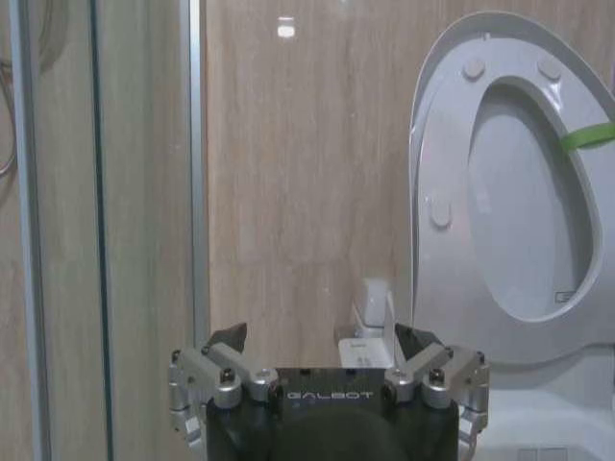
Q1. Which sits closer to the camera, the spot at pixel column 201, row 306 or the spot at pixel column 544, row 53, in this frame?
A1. the spot at pixel column 544, row 53

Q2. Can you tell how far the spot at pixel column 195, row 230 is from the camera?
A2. approximately 77.7 cm

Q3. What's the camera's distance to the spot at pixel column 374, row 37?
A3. approximately 80.4 cm

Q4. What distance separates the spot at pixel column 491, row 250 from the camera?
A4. approximately 55.0 cm

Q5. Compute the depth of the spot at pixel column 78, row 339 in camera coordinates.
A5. approximately 78.4 cm

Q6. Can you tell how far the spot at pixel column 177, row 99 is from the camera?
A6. approximately 74.1 cm

